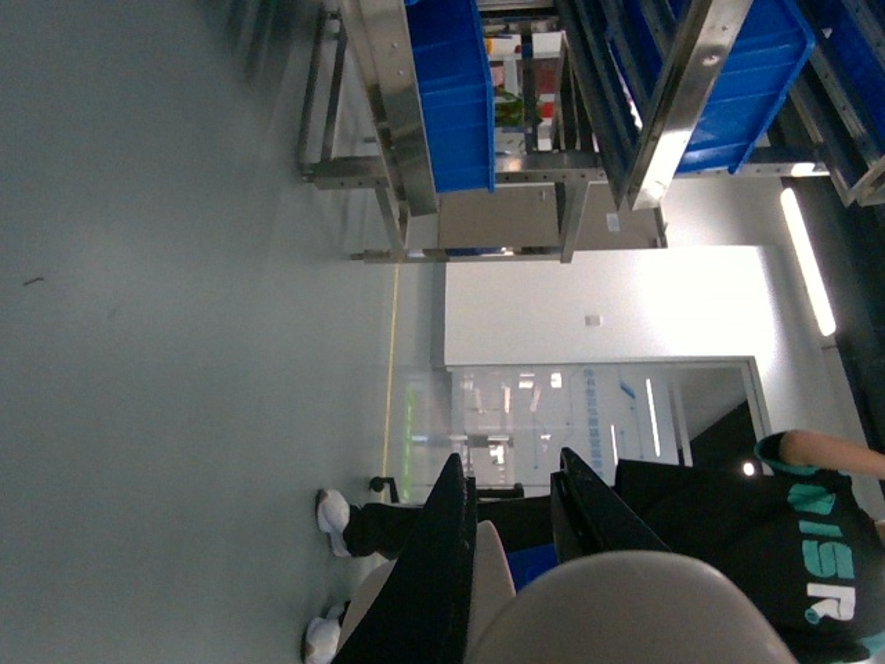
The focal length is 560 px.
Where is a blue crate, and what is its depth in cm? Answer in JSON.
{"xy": [452, 72], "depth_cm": 108.5}
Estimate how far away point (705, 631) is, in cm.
6.5
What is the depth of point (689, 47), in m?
0.961
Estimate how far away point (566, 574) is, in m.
0.074
